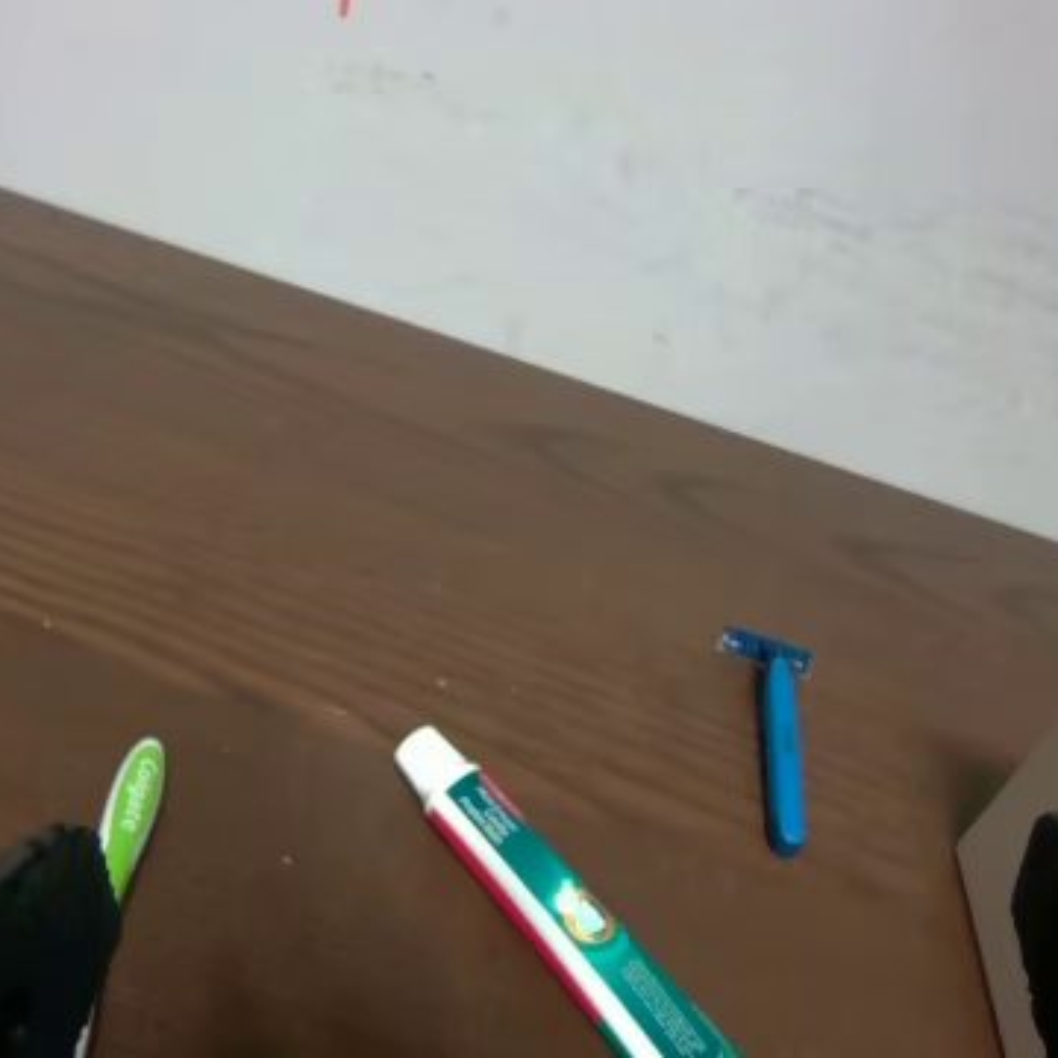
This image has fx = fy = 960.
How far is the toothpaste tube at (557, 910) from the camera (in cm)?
26.5
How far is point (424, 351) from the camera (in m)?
0.59
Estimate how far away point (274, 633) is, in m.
0.35
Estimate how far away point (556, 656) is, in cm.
38.3
